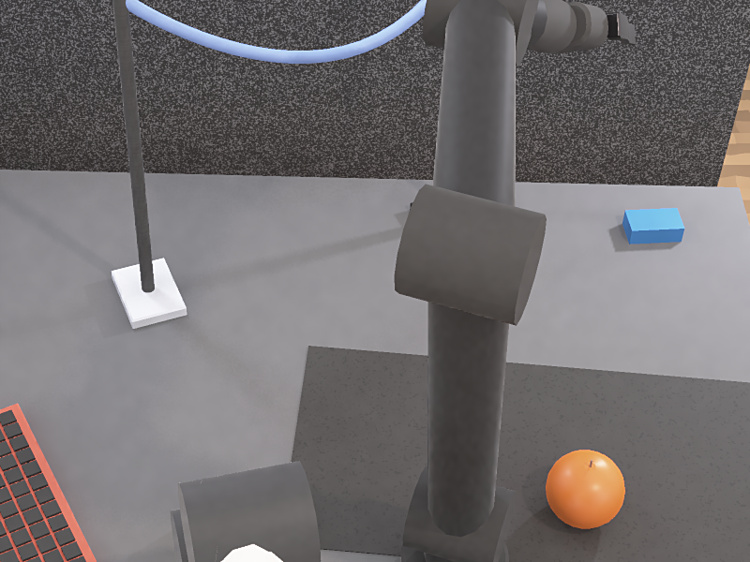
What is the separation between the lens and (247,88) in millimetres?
1930

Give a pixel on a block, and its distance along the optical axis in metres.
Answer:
(652, 226), 1.812 metres

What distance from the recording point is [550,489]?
1488 millimetres

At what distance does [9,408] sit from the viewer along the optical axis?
157.9 centimetres

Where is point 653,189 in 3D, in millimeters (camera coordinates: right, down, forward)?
(355, -116, 1895)

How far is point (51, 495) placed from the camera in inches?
58.96

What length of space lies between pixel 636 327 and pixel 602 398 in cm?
12.3

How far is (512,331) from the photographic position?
67.25 inches

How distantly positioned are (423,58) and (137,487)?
69.0cm

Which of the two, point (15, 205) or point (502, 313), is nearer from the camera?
point (502, 313)

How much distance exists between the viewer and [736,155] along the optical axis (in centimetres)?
311.9

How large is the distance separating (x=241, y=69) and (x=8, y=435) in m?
0.60

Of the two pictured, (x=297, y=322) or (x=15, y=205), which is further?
(x=15, y=205)

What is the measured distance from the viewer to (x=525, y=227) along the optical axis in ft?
3.32

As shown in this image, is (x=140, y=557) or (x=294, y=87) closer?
(x=140, y=557)

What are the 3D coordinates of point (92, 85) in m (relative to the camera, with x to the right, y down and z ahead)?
(-0.366, -0.253, 1.925)

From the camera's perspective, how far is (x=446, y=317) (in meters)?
1.07

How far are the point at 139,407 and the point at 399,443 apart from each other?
0.28 m
